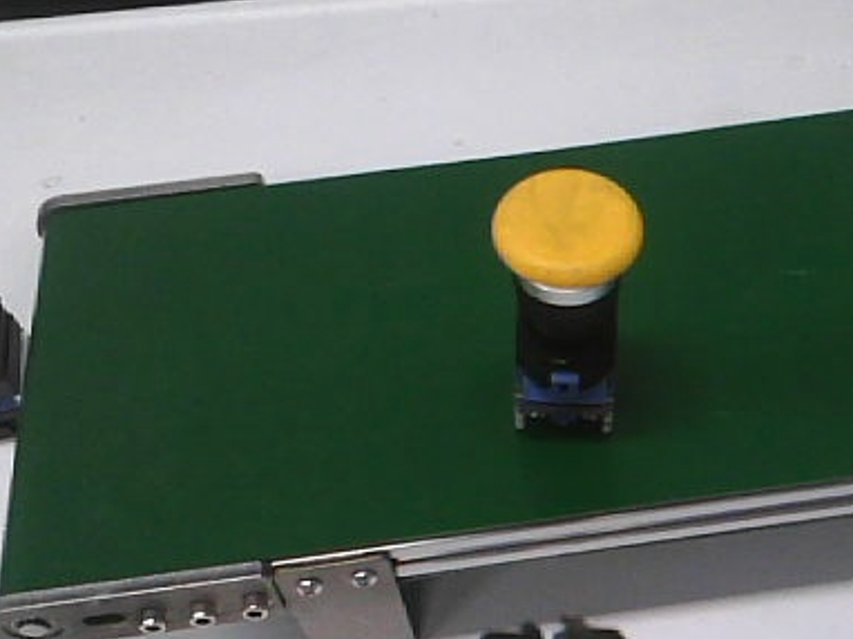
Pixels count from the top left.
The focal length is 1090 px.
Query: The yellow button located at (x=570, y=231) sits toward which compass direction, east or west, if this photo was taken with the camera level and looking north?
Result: East
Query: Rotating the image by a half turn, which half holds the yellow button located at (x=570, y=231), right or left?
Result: Left
